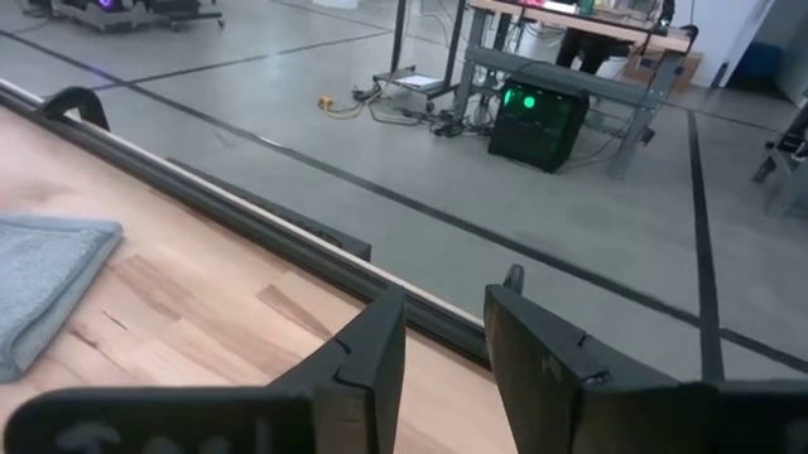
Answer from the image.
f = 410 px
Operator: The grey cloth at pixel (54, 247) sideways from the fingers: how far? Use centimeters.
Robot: That's 29.1 centimeters to the left.
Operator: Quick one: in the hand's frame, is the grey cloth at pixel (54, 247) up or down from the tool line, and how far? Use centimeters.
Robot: Move the gripper 7.3 centimeters down.
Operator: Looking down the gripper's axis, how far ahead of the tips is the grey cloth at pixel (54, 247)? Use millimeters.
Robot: Approximately 202 millimeters.
